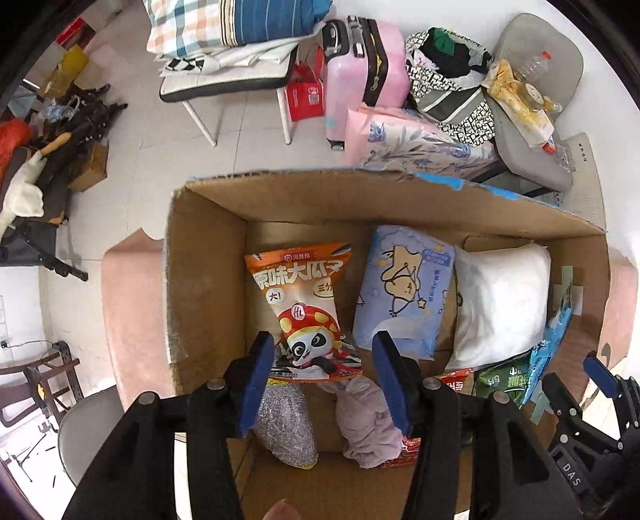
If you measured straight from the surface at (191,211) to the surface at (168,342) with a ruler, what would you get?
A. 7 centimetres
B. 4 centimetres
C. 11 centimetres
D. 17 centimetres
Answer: A. 7 centimetres
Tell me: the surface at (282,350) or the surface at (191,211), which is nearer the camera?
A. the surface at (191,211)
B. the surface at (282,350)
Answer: A. the surface at (191,211)
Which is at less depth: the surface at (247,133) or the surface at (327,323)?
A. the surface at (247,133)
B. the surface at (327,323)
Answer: B. the surface at (327,323)
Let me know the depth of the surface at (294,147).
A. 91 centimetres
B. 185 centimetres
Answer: A. 91 centimetres
